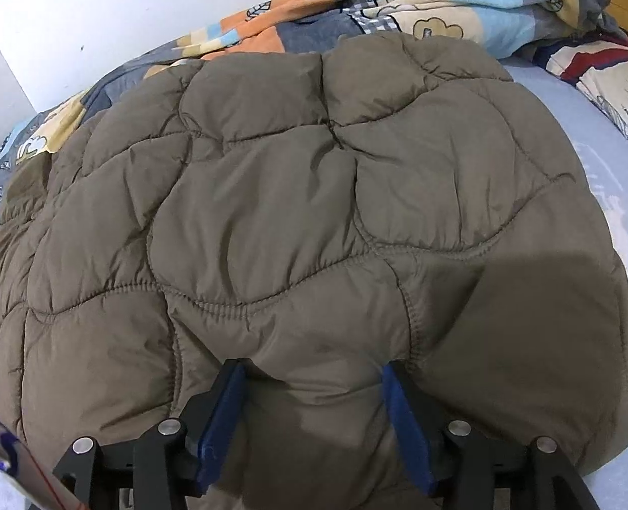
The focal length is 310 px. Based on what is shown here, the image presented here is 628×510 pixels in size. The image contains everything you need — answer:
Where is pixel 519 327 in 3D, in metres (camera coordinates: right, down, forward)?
(0.072, 0.023, 0.090)

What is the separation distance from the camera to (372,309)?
105 millimetres

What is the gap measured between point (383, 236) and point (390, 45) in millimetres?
153

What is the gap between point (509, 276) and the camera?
10.0cm

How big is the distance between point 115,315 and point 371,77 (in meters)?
0.191

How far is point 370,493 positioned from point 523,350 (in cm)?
7.3

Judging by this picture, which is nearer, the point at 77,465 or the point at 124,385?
the point at 77,465

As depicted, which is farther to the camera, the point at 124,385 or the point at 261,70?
the point at 261,70

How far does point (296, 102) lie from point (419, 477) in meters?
0.183

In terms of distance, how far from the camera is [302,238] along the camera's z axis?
0.394ft

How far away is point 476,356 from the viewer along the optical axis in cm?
9.4

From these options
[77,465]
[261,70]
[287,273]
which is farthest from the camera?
[261,70]

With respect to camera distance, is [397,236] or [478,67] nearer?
[397,236]

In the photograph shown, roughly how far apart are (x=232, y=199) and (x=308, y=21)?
1.559ft

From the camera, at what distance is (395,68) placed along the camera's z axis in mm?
170

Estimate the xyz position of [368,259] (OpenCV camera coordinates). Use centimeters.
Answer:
(2.1, 0.2, 11.5)

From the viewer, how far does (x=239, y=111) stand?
16.0 centimetres

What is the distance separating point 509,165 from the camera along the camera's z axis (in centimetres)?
12.5

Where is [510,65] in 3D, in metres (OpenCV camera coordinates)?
(0.353, -0.359, 0.403)

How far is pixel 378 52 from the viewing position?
0.575 ft

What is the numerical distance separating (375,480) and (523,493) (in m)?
0.056

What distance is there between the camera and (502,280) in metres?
0.101

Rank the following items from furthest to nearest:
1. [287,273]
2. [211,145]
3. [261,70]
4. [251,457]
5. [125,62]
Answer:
[125,62]
[261,70]
[211,145]
[287,273]
[251,457]
